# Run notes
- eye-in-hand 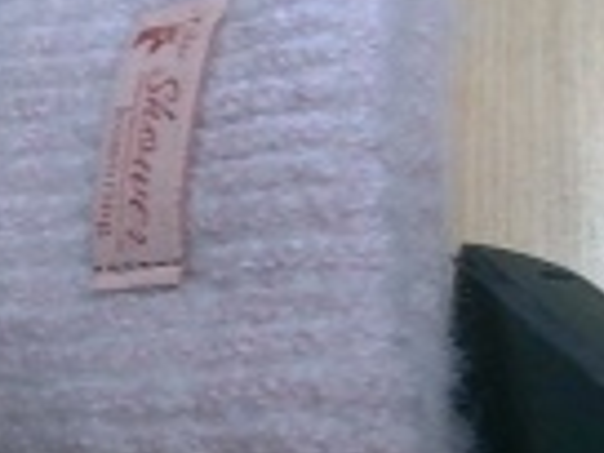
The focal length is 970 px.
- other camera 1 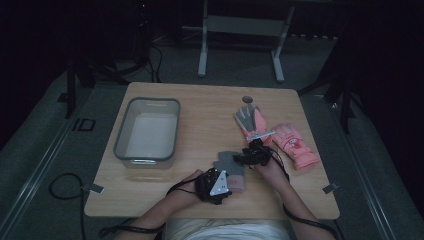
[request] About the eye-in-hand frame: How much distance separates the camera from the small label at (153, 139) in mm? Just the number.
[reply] 93
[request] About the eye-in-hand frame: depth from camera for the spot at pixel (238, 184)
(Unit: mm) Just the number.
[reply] 89
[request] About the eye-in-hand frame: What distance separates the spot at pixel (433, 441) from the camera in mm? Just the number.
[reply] 83
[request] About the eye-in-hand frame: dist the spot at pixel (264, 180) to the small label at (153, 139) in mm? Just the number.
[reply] 13
